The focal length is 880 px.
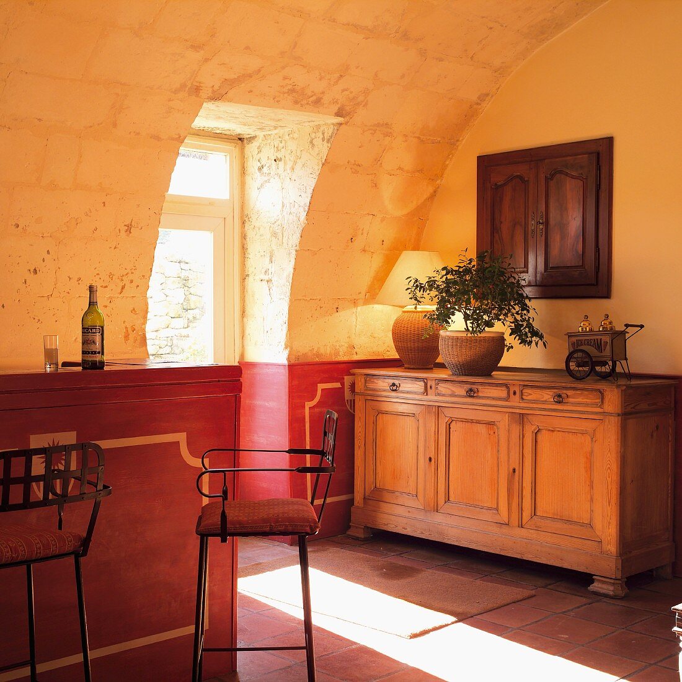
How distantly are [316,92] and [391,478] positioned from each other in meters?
2.34

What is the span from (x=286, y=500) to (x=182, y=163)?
10.2 ft

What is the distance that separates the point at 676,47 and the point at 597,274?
4.25 feet

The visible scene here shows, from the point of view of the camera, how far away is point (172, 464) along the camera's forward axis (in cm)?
331

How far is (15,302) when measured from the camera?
4.25 metres

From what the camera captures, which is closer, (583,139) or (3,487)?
(3,487)

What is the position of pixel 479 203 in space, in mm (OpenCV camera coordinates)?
(897, -893, 5723)

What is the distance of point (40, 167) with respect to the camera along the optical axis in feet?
13.7

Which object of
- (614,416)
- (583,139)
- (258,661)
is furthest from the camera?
(583,139)

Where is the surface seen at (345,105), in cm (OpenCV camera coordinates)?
(2, -135, 507)

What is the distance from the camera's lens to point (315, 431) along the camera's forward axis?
571cm

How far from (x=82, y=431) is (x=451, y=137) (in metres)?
3.59

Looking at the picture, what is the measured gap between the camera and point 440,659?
11.9ft

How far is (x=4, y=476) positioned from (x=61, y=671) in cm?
86

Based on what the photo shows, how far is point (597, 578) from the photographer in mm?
4492

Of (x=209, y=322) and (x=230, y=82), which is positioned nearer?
(x=230, y=82)

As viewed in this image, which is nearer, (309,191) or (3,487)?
(3,487)

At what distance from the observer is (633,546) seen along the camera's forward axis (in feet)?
14.7

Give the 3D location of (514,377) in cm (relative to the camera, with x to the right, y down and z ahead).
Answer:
(96, 20, 489)

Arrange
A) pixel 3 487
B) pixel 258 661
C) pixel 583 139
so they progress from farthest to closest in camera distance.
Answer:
1. pixel 583 139
2. pixel 258 661
3. pixel 3 487

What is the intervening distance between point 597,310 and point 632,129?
104 centimetres

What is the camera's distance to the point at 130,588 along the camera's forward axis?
10.5 feet

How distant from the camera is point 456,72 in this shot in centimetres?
530
